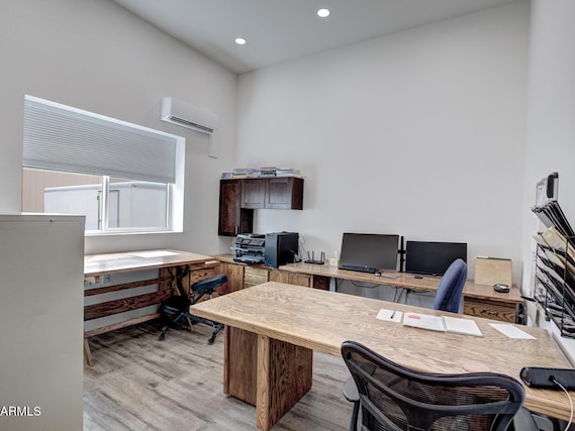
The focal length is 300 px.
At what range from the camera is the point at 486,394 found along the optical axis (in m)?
0.87

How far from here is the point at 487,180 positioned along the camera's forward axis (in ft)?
10.7

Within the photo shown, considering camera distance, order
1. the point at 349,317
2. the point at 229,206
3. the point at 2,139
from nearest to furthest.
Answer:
the point at 349,317, the point at 2,139, the point at 229,206

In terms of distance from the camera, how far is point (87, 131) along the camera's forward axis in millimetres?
3426

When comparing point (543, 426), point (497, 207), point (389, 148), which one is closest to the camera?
point (543, 426)

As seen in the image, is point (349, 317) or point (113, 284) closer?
point (349, 317)

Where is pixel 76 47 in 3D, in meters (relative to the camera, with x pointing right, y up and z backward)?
(-2.22, 1.77, -3.19)

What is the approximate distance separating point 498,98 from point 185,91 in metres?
3.94

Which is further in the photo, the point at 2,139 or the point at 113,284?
the point at 113,284

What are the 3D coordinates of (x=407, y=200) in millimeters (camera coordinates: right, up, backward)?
(1501, 188, -3715)

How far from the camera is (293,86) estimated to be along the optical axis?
4589mm

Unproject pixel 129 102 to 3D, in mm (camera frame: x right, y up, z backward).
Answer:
(-1913, 1376, -3674)

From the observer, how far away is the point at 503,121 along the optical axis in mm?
3201

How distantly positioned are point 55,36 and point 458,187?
179 inches

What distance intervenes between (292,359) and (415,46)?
3.80 meters

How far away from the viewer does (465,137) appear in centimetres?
339

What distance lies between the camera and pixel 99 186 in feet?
12.3

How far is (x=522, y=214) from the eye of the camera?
3057 millimetres

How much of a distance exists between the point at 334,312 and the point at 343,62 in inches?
142

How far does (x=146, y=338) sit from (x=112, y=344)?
33cm

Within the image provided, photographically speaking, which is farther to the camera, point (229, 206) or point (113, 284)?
point (229, 206)

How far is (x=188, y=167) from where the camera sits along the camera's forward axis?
4.44 metres

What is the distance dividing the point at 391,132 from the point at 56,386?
12.8ft
